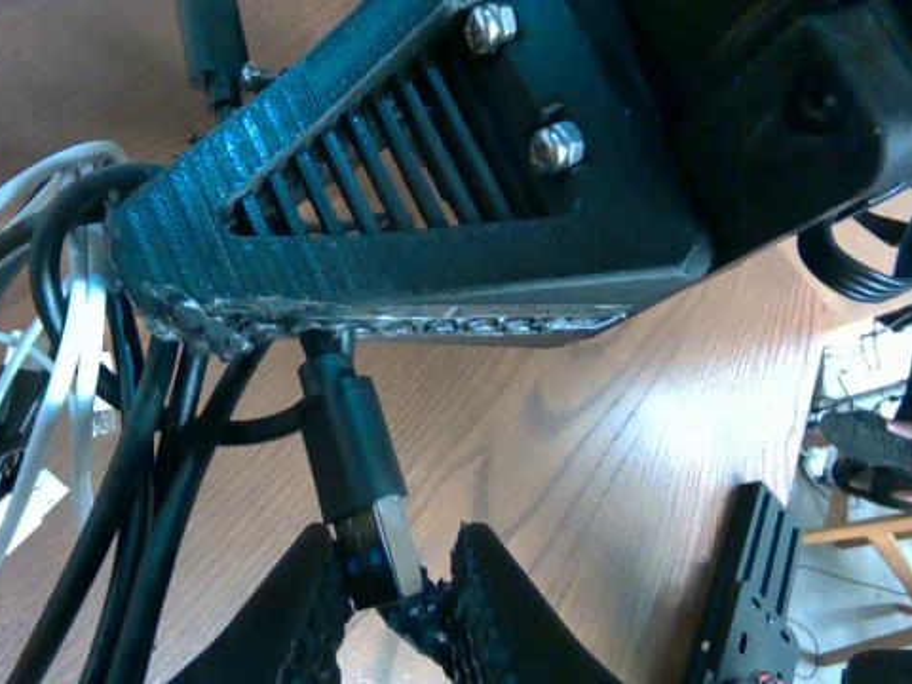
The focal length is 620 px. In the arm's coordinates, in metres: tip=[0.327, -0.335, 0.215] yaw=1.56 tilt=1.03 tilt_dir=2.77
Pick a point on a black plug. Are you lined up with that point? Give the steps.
Black plug: at (356, 462)
Spot straight below the gripper: (396, 561)
Gap right in the image ≈ -0.013 m
Gap up in the image ≈ 0.010 m
Image right, in the arm's axes = (cos(yaw), sin(yaw)) = (cos(1.56), sin(1.56)) = (0.011, 1.000)
Image up, in the arm's axes = (-sin(yaw), cos(yaw)) = (-1.000, 0.011)
Move = gap right · image right + gap up · image up = -0.013 · (0.011, 1.000) + 0.010 · (-1.000, 0.011) = (-0.010, -0.013) m
New position = tip + move = (0.327, -0.335) + (-0.010, -0.013) = (0.317, -0.348) m
Length of the move = √((-0.010)² + (-0.013)²) = 0.016 m
Lined up (within 0.02 m)? 0.016 < 0.02, so yes
